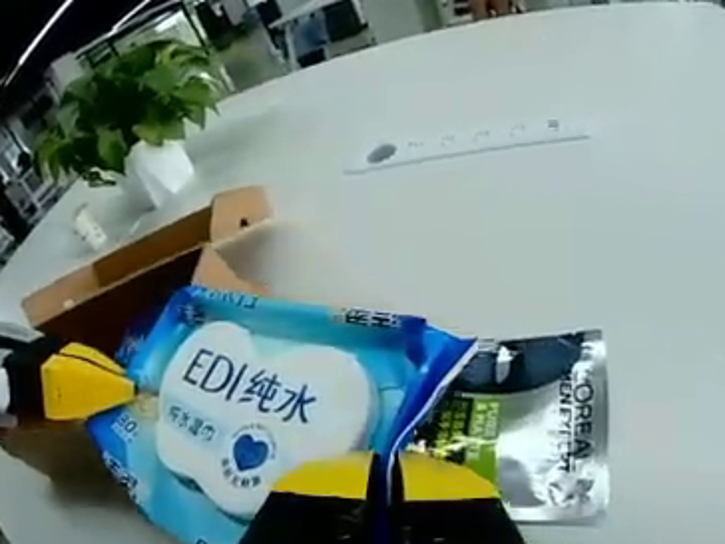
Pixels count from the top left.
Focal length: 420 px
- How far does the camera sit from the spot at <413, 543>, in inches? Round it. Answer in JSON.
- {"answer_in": 3}
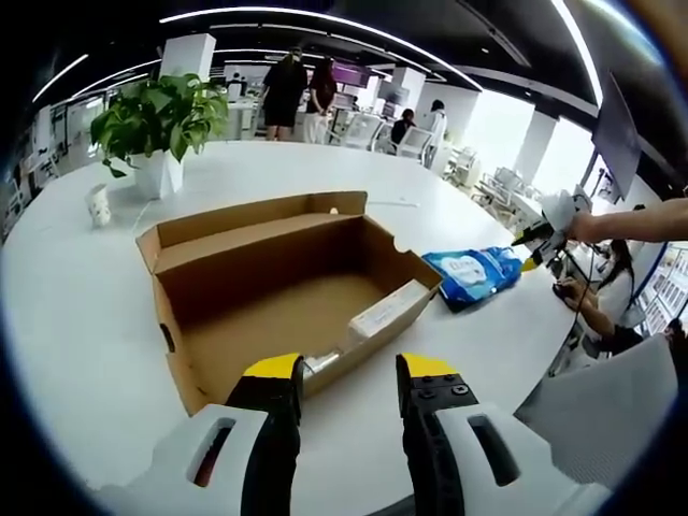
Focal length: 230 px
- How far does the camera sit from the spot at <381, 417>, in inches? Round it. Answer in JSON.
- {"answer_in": 8}
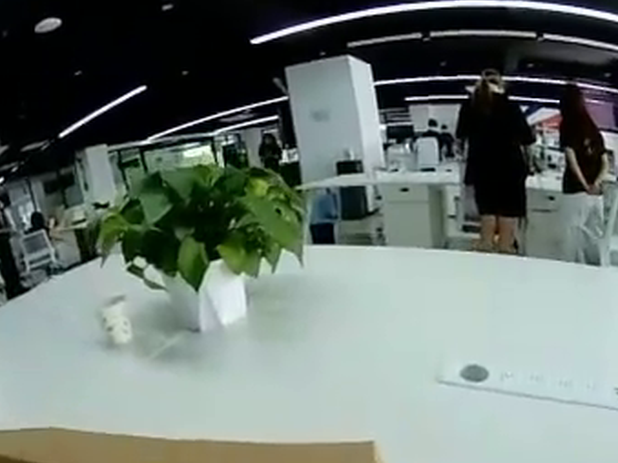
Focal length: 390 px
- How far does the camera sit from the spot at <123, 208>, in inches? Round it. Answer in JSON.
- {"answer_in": 24}
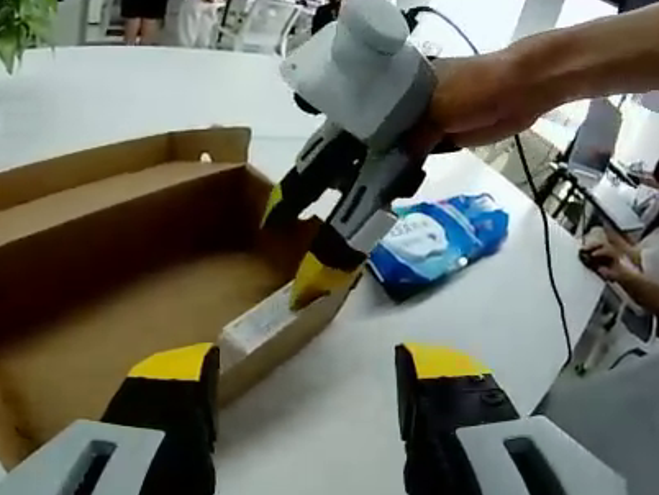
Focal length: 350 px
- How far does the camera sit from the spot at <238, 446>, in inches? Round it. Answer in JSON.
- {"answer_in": 9}
